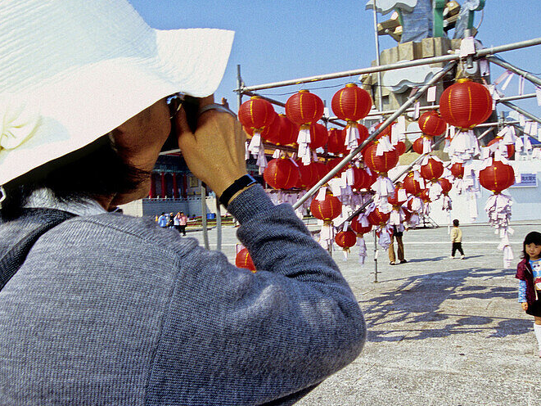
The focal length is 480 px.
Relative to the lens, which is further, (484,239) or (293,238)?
(484,239)

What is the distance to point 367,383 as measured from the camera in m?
4.12

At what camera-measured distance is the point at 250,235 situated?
871 millimetres

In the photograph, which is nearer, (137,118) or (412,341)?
(137,118)

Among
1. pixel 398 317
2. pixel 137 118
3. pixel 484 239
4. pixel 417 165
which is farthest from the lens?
pixel 484 239

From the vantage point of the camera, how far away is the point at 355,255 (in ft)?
44.7

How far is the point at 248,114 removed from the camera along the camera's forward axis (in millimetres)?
5006

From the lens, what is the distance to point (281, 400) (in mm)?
776

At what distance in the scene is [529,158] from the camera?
26.4m

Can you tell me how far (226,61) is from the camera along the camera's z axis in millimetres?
983

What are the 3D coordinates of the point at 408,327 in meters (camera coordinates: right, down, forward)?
(1.70, 1.54, 5.86)

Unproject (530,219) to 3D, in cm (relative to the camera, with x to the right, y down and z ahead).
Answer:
(1416, 92, 2560)

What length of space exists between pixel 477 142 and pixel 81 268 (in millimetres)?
4321

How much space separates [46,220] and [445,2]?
94.5ft

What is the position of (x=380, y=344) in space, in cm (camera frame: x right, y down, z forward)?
(123, 156, 527)

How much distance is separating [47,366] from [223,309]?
23cm

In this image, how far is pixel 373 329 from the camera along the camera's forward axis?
5884mm

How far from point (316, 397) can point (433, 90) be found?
313 cm

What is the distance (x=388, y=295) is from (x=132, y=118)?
7628mm

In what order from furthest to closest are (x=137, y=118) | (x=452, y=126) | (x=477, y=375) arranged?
(x=452, y=126) → (x=477, y=375) → (x=137, y=118)

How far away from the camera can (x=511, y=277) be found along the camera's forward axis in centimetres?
890

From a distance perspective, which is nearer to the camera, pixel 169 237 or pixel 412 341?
pixel 169 237

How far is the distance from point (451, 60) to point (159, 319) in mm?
4262
